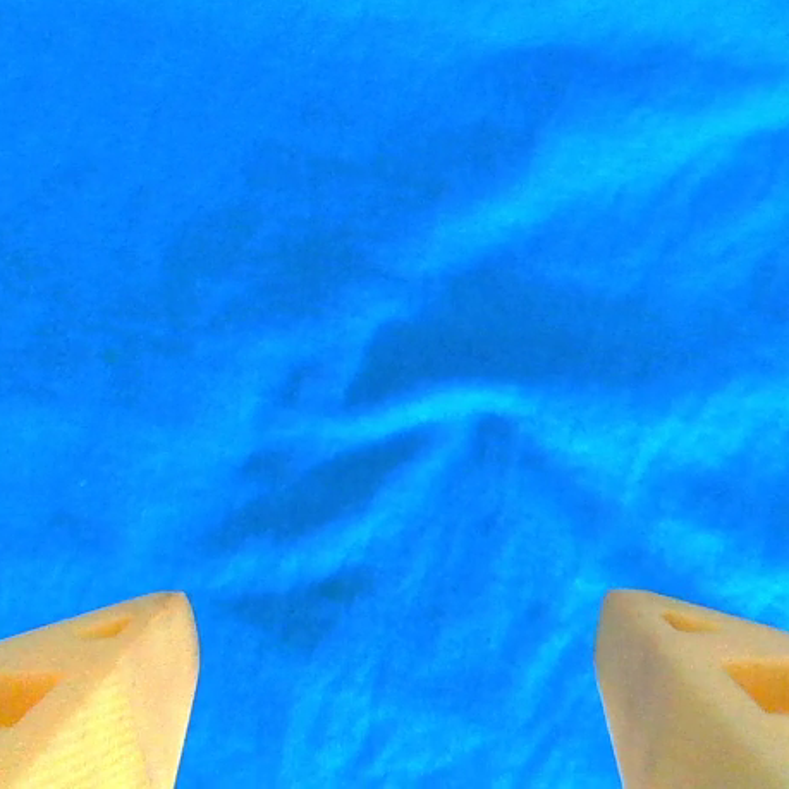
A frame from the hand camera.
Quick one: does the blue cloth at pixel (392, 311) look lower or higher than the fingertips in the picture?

Higher.

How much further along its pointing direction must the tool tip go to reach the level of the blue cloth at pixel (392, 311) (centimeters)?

7.2 centimeters.

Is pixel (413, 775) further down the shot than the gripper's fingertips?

Yes.

